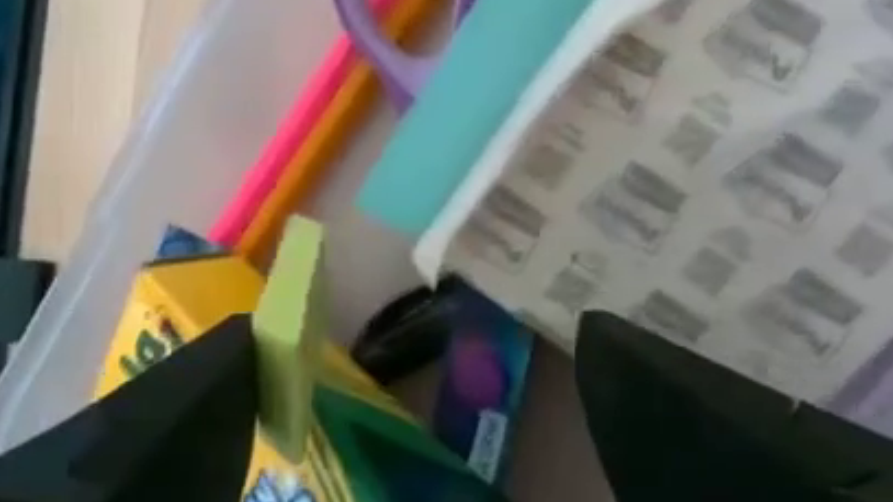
Q: Which is safer from a crop that removes the top part of the photo, the orange pencil located at [413, 14] or the small yellow eraser located at [290, 314]?
A: The small yellow eraser
Q: Suppose a depth sensor read the orange pencil located at [413, 14] as exactly as far away as the small yellow eraser located at [290, 314], and the reading for the small yellow eraser located at [290, 314] was accurate. Was the reading for the orange pencil located at [413, 14] too high or too low?
A: Too low
